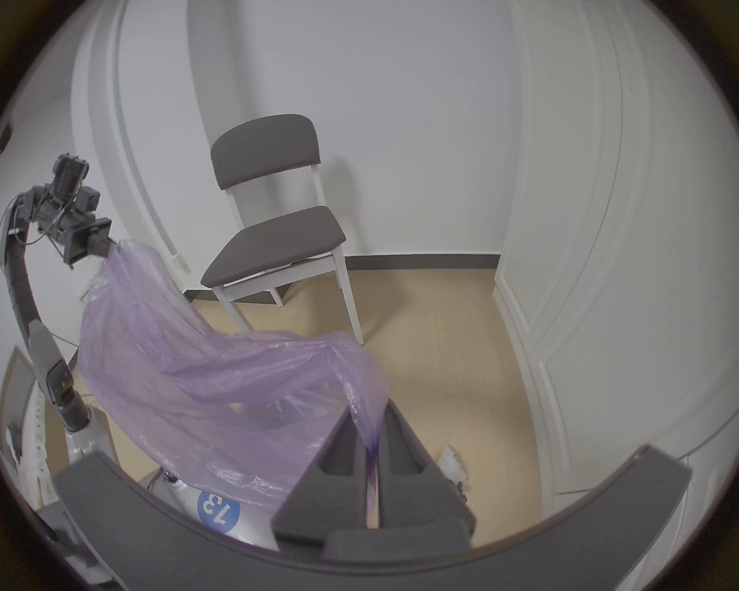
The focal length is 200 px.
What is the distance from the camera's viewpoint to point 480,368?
0.595m

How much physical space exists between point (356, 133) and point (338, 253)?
22.92 inches

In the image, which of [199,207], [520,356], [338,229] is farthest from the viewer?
[199,207]

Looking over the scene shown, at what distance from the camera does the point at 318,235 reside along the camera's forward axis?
479mm

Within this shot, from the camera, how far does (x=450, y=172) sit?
0.715 m

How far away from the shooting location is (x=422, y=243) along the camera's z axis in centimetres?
95.8

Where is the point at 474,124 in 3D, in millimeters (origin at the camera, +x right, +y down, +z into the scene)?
(411, -671, 564)

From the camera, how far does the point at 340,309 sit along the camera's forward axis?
0.900m

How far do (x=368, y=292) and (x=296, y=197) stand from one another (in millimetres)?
590

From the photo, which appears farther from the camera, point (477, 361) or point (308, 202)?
point (308, 202)

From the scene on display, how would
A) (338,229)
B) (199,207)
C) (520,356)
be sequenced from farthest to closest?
(199,207) → (520,356) → (338,229)

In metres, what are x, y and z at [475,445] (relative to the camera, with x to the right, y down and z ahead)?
(0.292, 0.407, 0.424)

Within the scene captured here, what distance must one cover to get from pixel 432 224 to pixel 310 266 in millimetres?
653

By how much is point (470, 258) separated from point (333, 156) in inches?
32.41

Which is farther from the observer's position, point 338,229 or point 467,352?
point 467,352

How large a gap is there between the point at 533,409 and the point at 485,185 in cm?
85.9

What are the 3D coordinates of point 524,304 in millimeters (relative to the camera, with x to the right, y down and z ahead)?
(499, 24, 540)

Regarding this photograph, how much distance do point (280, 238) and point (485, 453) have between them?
0.812 metres

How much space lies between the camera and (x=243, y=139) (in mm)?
502

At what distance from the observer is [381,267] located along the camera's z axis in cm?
108.4

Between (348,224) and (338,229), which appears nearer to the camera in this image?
(338,229)

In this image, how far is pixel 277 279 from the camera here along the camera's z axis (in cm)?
48.1

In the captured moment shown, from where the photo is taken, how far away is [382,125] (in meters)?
0.636
